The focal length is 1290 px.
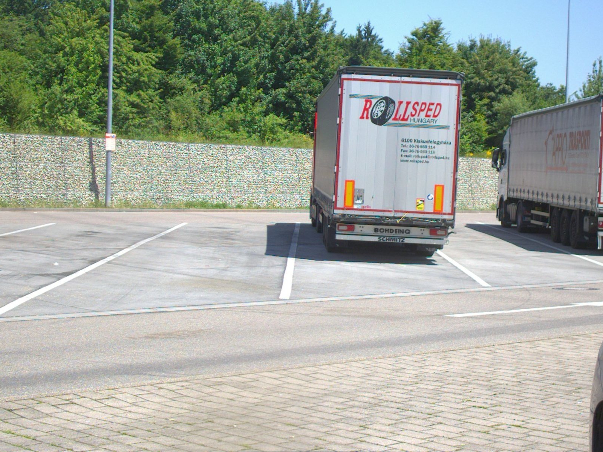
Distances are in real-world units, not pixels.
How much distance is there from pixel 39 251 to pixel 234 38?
108ft

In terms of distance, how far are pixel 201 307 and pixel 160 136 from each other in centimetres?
3502

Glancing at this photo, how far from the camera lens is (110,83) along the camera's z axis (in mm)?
52332

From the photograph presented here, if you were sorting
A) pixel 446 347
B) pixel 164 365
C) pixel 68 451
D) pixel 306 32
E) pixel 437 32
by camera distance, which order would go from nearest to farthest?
pixel 68 451 → pixel 164 365 → pixel 446 347 → pixel 306 32 → pixel 437 32

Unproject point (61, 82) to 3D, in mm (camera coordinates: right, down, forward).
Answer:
(-9664, -5745, 52143)

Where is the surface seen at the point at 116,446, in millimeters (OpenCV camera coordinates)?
(-1021, 1209, 7144)

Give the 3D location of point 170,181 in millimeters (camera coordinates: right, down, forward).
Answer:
(-5146, -1728, 50584)

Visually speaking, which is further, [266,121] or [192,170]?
[266,121]

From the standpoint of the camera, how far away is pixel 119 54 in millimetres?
51674

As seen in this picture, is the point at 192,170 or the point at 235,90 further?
the point at 235,90

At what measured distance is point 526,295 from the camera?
20285 millimetres

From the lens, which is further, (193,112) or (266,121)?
(266,121)

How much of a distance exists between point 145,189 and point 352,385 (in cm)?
4082

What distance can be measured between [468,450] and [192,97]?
47.5 m

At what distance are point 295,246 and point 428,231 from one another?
4620 mm

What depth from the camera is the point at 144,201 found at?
162 ft

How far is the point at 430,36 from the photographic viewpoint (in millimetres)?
70345

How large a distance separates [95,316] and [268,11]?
44379 mm

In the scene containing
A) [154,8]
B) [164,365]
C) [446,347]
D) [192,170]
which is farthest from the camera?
[154,8]

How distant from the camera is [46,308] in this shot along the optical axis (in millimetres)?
16835

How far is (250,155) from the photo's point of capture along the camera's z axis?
53723 millimetres

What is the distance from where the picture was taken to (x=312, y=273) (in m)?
23.5

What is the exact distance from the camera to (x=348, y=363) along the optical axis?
10457 millimetres
